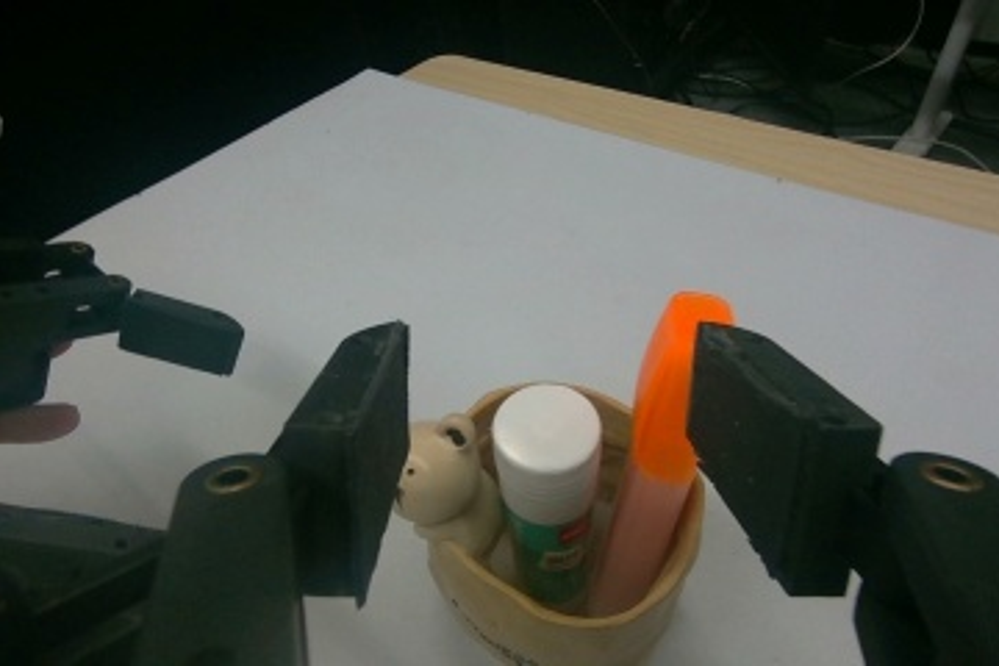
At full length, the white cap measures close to 0.034 m.
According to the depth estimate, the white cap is 0.139 m from the camera.
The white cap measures 0.023 m across.
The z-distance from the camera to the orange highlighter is 0.140 m.
